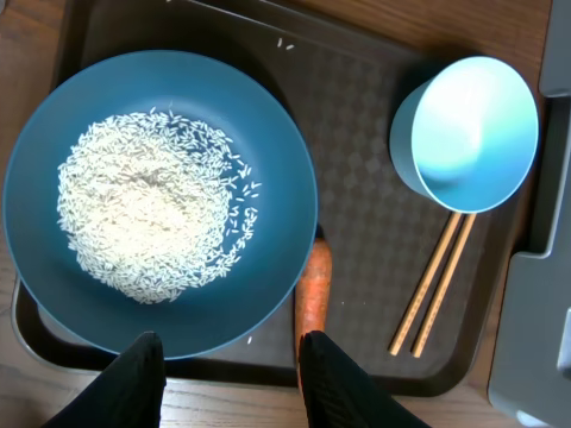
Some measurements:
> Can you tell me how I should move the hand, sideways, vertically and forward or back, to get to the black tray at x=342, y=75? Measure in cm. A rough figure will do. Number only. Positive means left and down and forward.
(-9, -4, 26)
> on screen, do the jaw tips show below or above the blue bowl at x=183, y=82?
Below.
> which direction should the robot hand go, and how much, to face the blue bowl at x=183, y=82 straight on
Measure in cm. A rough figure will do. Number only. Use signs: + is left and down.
(3, -4)
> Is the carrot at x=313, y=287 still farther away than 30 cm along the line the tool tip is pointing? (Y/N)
N.
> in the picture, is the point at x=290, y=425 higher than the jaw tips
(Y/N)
N.
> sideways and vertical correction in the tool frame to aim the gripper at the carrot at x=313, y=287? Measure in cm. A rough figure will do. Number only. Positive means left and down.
(-6, 12)
